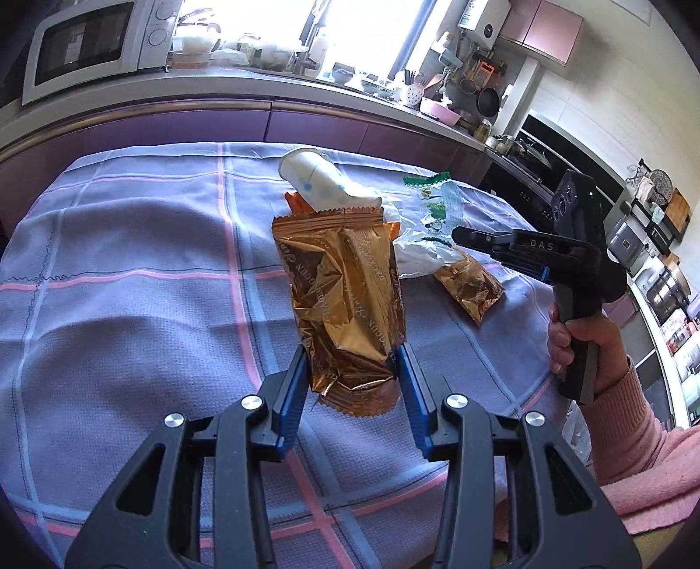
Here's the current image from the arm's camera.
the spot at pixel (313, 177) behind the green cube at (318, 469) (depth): no green cube visible
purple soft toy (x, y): no purple soft toy in view
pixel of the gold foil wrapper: (346, 302)
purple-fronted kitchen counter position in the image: (263, 123)
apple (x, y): no apple visible
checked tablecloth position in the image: (131, 272)
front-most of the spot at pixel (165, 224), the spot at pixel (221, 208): the spot at pixel (165, 224)
